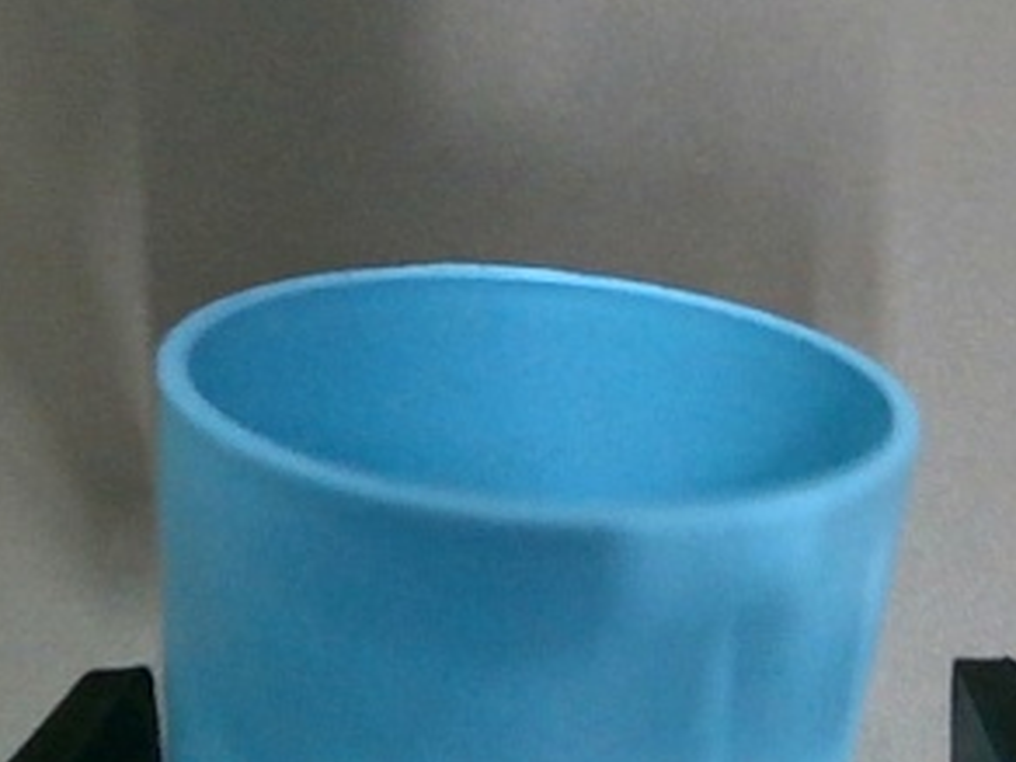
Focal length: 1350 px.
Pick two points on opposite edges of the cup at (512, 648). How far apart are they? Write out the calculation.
True span ≈ 7.0 cm
Endpoints: (165, 648), (871, 648)
Span in the image = 871 − 165 = 706 px
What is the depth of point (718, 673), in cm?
11.7
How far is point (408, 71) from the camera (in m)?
0.172
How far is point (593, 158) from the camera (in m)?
0.177
